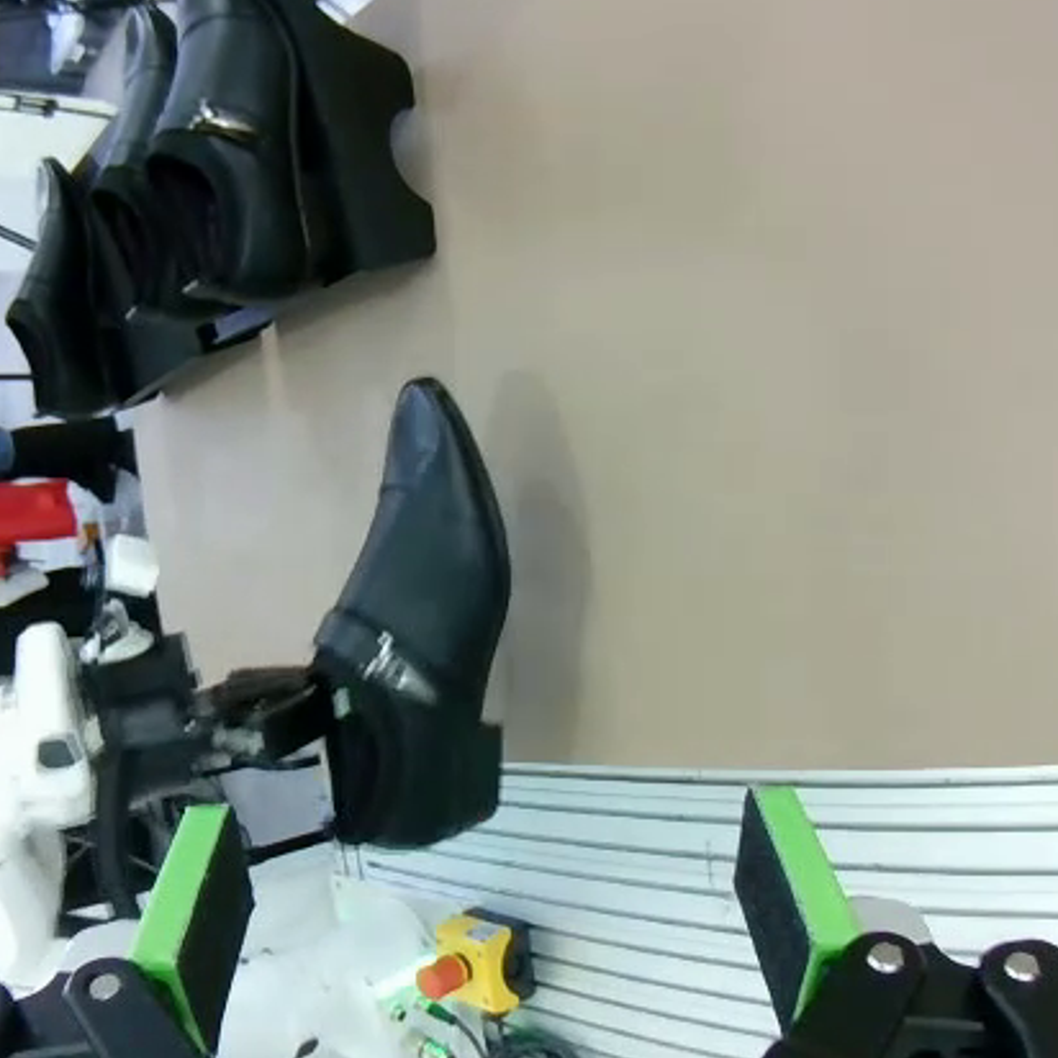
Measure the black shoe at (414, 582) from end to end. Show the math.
True size ~ 26.6 cm
Edge pixels: (399, 846), (426, 382)
Size in the image = sqrt((426 - 399)**2 + (846 - 382)**2) = 465 px
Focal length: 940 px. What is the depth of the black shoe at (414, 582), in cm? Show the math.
Distance = focal length * true size / size in the image = 940 * 26.6 / 465 = 53.8 cm
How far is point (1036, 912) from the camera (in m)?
0.484
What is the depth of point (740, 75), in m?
0.443
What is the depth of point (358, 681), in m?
0.515
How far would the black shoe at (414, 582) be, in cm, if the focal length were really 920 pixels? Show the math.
Distance = focal length * true size / size in the image = 920 * 26.6 / 465 = 52.6 cm
